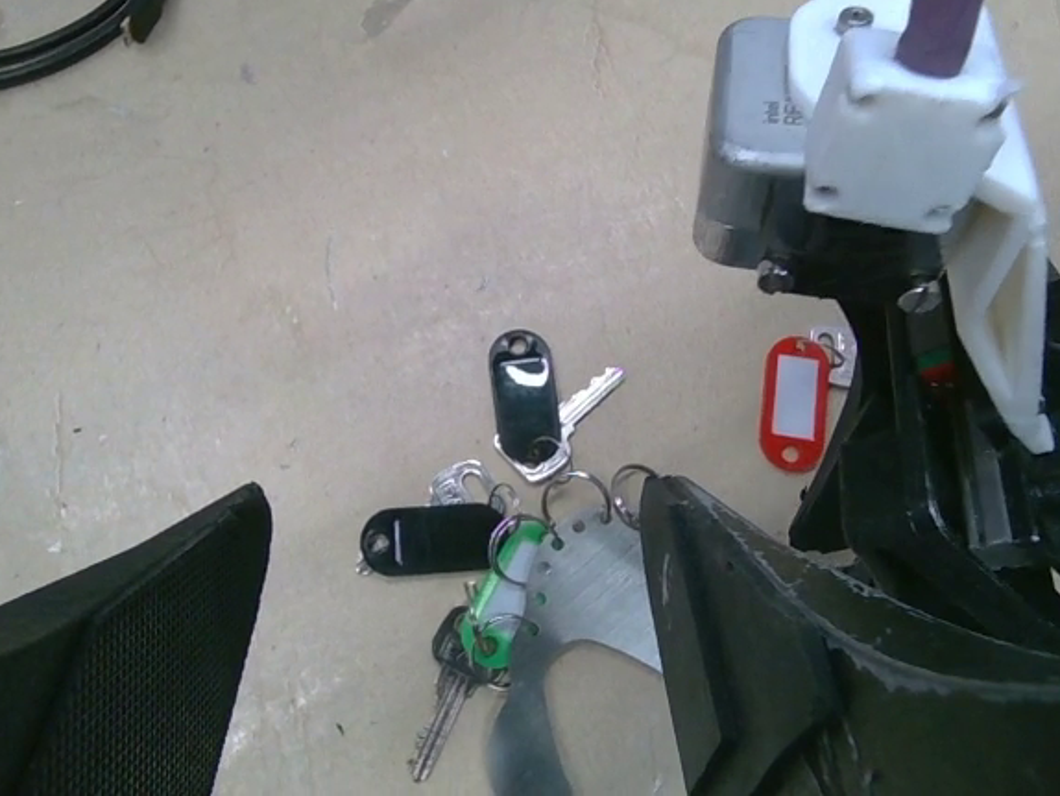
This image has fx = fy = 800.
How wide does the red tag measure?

0.9 in

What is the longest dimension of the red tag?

1.9 in

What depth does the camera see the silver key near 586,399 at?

11.1 in

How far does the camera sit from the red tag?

11.0 in

